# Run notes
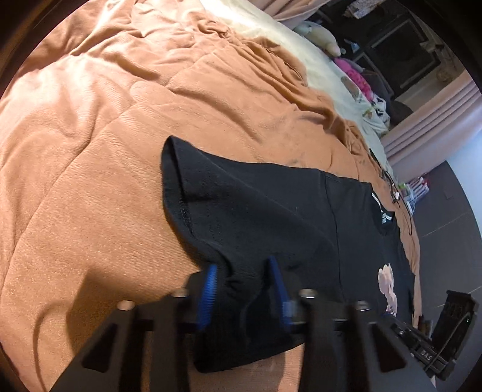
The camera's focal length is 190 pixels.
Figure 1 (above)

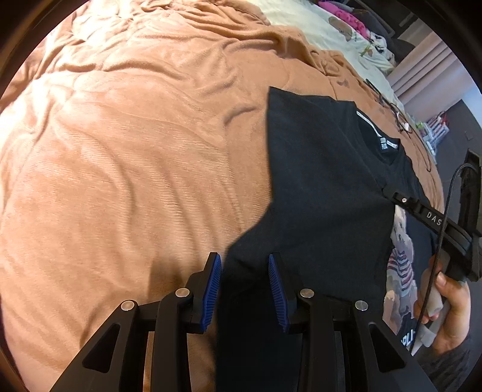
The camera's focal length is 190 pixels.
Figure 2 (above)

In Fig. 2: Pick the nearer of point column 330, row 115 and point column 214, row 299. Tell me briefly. Point column 214, row 299 is nearer the lens.
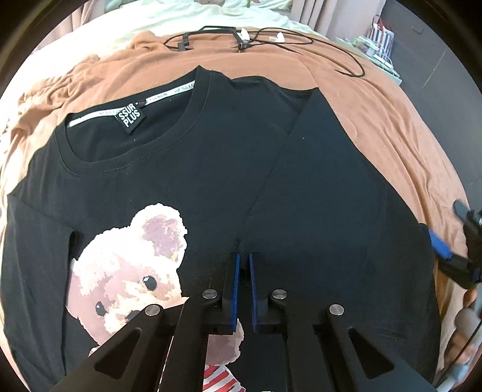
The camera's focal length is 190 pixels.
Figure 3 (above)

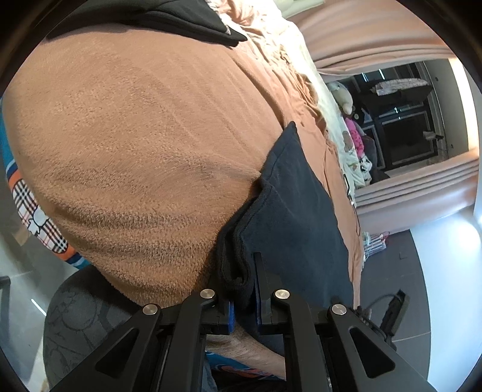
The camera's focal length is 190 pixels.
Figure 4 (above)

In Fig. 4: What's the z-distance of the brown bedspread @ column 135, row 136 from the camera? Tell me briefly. Roughly 0.078 meters from the viewpoint.
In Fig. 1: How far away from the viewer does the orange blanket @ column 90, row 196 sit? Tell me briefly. Close to 0.086 meters.
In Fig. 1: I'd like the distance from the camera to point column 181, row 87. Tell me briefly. It's about 0.173 meters away.
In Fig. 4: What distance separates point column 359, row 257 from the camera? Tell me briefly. 0.811 meters from the camera.
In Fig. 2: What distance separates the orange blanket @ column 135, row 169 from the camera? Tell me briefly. 0.124 meters from the camera.
